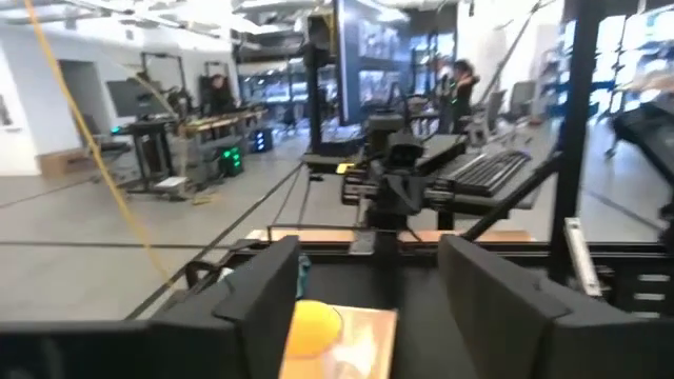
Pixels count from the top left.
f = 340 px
Query: is the surface at 259,158 closer than 10ft to the camera
Result: no
Query: I'd like to know how much farther the surface at 141,142 is than the surface at 82,301 from where the camera is. Use feet.
Result: 5.9ft
Query: Depth estimate for the surface at 244,196, please. Use feet.
Result: 13.6ft
Query: Which of the surface at 594,296 and the surface at 279,160 is at the greater distance from the camera?
Result: the surface at 279,160
Query: In this picture, how far from the camera is the surface at 335,253, in feet?
Result: 2.6ft
Query: What's the spatial distance between the surface at 594,296 and the surface at 141,142, in feet?
Result: 14.8ft
